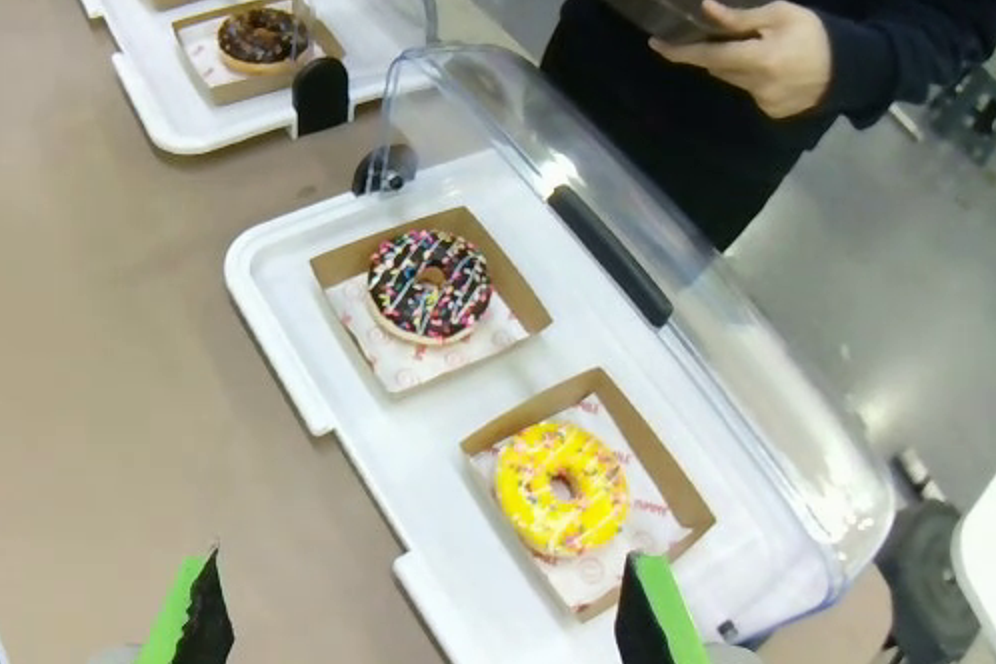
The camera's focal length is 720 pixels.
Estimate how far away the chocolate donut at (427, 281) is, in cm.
53.1
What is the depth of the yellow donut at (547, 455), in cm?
47.8
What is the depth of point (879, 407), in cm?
170.3
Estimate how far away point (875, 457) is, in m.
0.354
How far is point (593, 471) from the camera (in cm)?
46.6
